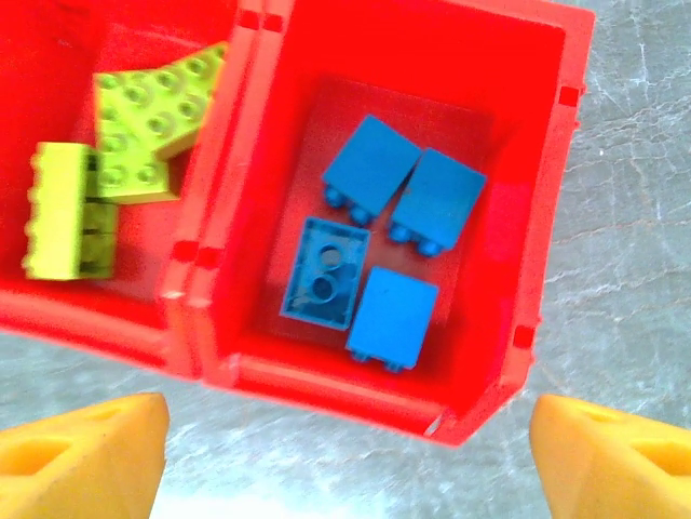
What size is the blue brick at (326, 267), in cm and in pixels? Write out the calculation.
True span ≈ 4.7 cm
Edges: (314, 322), (337, 223)
Span in the image = √((337 − 314)² + (322 − 223)²) = 102 px
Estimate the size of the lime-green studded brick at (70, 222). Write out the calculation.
True span ≈ 6.3 cm
Edges: (67, 279), (75, 144)
Span in the image = √((75 − 67)² + (279 − 144)²) = 135 px
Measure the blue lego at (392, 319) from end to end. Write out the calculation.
True span ≈ 3.9 cm
Edges: (379, 359), (407, 277)
Span in the image = √((407 − 379)² + (359 − 277)²) = 87 px
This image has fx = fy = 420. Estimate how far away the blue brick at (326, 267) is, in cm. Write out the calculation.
Depth = focal length × true span / span in the image = 420 × 4.7 / 102 = 19.4 cm
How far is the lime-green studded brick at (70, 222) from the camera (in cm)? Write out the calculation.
Depth = focal length × true span / span in the image = 420 × 6.3 / 135 = 19.6 cm
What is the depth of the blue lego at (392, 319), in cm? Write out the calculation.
Depth = focal length × true span / span in the image = 420 × 3.9 / 87 = 18.8 cm
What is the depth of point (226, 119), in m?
0.150
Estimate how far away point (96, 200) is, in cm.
21.0
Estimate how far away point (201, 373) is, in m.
0.179
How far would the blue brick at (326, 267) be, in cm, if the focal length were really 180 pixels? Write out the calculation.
Depth = focal length × true span / span in the image = 180 × 4.7 / 102 = 8.3 cm
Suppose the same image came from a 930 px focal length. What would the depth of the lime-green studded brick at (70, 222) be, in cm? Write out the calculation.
Depth = focal length × true span / span in the image = 930 × 6.3 / 135 = 43.4 cm
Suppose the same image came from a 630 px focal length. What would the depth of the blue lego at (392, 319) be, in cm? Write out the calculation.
Depth = focal length × true span / span in the image = 630 × 3.9 / 87 = 28.2 cm
